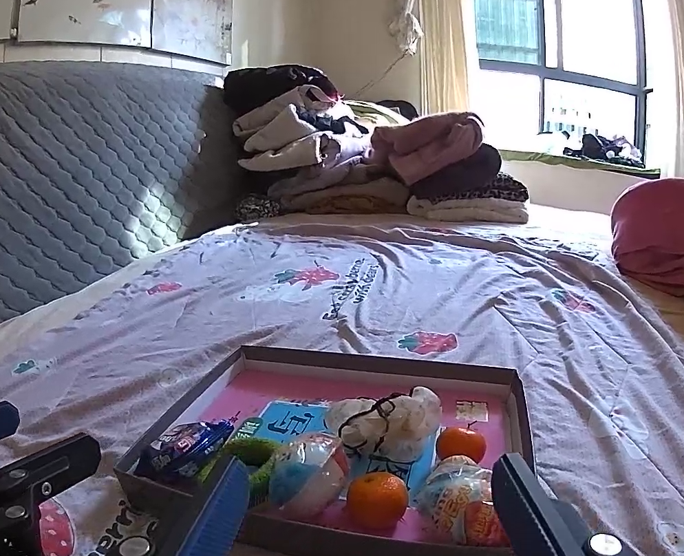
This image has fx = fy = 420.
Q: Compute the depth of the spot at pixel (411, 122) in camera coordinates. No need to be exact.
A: The camera is separated from the spot at pixel (411, 122) by 131 centimeters.
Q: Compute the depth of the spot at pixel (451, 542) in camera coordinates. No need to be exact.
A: The camera is separated from the spot at pixel (451, 542) by 20 centimeters.
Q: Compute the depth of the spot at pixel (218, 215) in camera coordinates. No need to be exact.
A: The camera is separated from the spot at pixel (218, 215) by 141 centimeters.
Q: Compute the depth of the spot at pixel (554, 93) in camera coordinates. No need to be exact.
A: The camera is separated from the spot at pixel (554, 93) by 301 centimeters.
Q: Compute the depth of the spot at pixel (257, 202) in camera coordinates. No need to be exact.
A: The camera is separated from the spot at pixel (257, 202) by 148 centimeters.
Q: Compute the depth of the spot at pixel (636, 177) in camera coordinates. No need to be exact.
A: The camera is separated from the spot at pixel (636, 177) by 241 centimeters.
